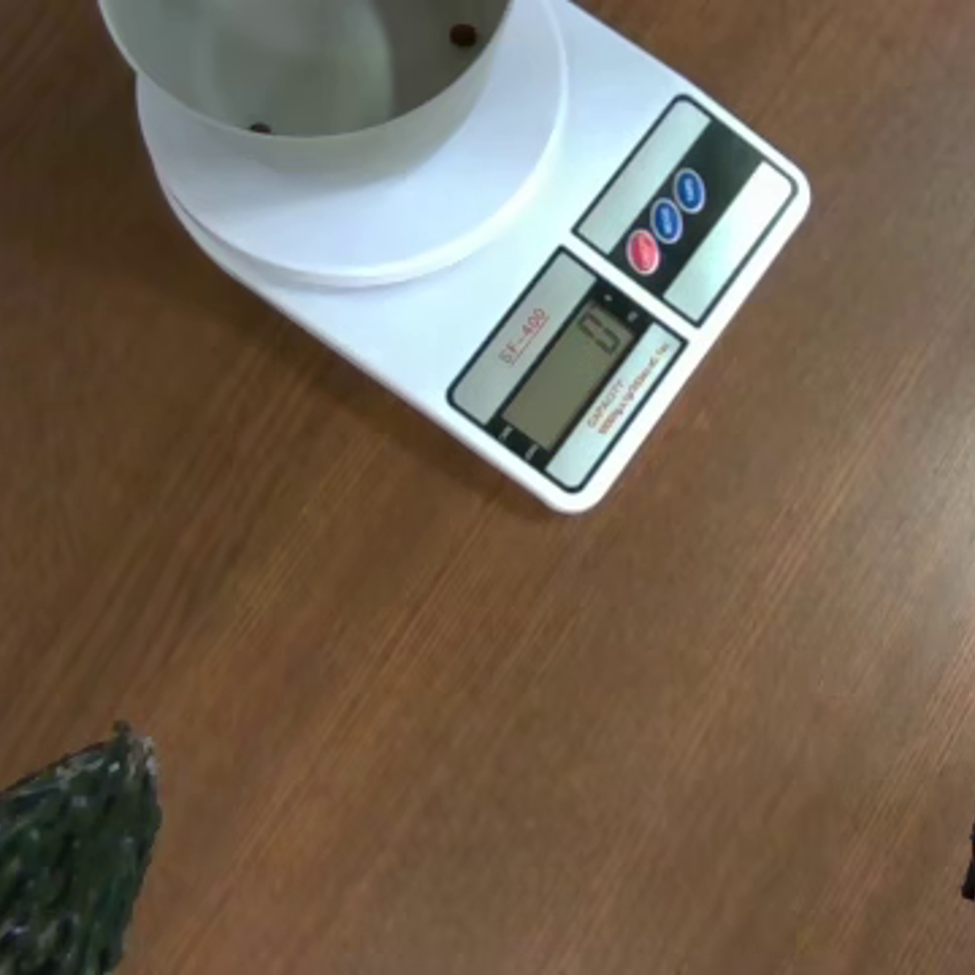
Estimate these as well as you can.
fingers to the scale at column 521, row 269 forward along the approach axis ... 23 cm
axial distance tip to the blue TARE button at column 667, row 218 ... 25 cm
Image-frame vertical shift to point the gripper at the blue TARE button at column 667, row 218 ... up
the scale side relative to gripper (left/right) ... left
the blue TARE button at column 667, row 218 lateral offset from jaws ... 3 cm right
